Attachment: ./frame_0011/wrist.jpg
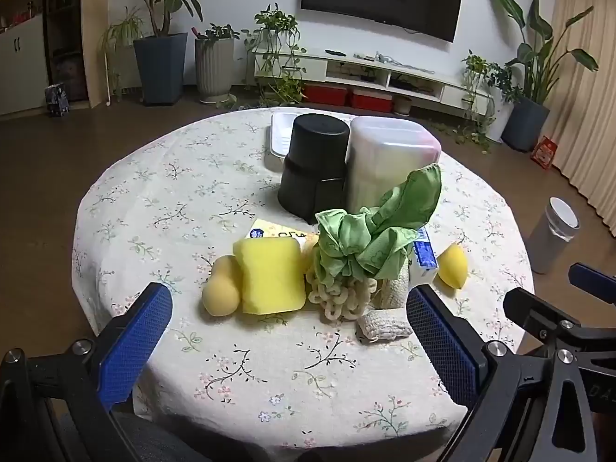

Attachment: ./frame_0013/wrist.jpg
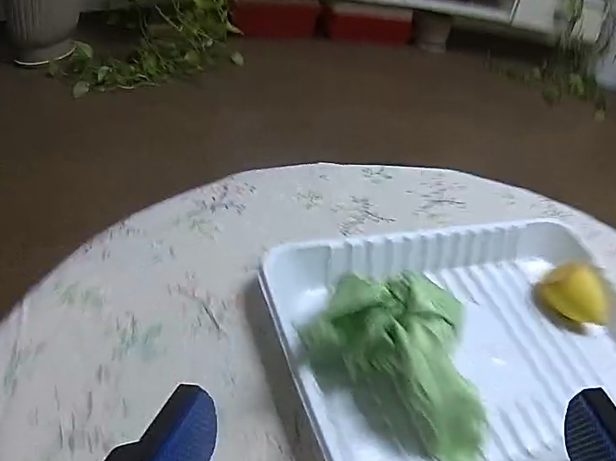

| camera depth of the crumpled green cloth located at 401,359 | 11 inches |
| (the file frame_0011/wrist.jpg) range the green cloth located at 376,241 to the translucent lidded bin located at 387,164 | 5 inches |
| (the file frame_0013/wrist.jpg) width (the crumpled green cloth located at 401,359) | 5 inches |
